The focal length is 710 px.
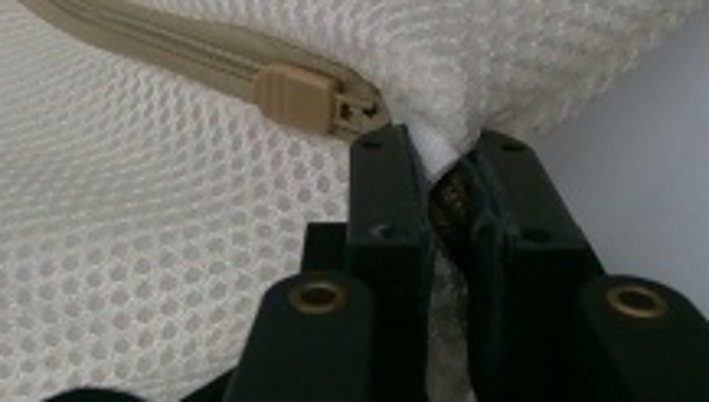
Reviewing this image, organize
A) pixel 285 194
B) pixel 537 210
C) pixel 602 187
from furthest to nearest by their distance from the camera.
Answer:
1. pixel 602 187
2. pixel 285 194
3. pixel 537 210

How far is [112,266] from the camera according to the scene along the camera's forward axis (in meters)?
0.110

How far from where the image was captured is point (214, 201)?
0.393ft

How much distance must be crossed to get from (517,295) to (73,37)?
0.141 metres

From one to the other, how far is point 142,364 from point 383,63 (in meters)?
0.054

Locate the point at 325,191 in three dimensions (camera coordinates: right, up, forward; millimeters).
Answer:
(-5, 2, 114)

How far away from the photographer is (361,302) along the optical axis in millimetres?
70

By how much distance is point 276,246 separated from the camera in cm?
10.9

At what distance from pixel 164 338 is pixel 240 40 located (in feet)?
0.203

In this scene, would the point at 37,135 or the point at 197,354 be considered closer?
the point at 197,354

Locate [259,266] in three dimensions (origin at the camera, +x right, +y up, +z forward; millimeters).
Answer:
(-14, -9, 107)

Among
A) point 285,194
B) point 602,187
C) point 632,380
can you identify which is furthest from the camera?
point 602,187

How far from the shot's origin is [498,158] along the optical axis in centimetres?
9.3

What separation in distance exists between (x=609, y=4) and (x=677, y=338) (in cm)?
7.4

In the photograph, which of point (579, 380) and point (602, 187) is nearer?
point (579, 380)

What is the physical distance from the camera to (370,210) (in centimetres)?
8.1

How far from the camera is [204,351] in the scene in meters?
0.099

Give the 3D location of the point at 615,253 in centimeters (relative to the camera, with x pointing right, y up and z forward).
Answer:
(5.2, -1.0, 14.1)

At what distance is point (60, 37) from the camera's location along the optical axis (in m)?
0.175

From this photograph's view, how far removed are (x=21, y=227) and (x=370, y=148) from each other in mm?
65

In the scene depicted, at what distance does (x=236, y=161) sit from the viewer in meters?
0.126

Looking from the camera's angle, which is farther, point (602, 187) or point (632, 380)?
point (602, 187)

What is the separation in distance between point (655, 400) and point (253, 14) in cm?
9.8
